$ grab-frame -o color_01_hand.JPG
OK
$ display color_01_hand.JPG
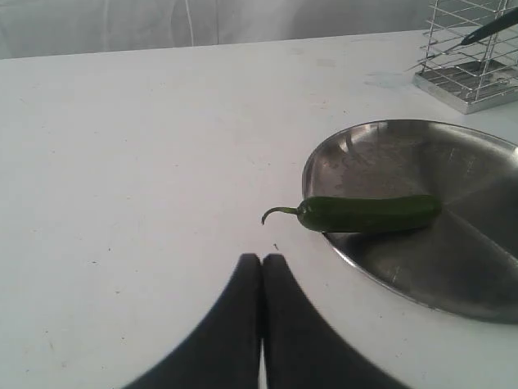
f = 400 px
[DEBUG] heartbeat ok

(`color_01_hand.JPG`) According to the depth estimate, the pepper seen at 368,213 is 32 cm from the camera.
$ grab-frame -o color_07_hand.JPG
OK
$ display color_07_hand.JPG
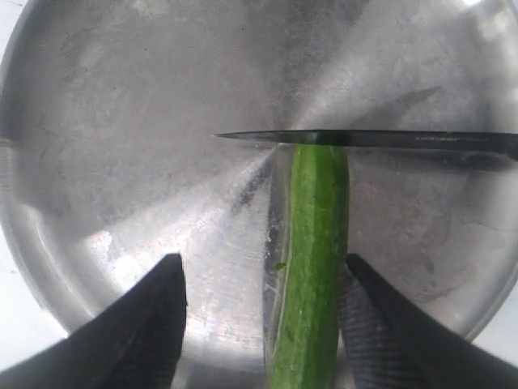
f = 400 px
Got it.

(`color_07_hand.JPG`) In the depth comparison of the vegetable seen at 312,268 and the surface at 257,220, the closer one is the vegetable seen at 312,268.
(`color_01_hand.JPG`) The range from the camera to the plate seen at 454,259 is 32 cm.
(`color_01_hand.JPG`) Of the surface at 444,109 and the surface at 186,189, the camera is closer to the surface at 186,189.
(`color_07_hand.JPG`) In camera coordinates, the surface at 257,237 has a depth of 20 cm.
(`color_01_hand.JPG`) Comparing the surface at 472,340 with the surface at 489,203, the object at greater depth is the surface at 489,203.
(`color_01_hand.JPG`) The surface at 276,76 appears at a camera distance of 61 cm.
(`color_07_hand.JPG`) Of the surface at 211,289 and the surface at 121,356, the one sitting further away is the surface at 211,289.
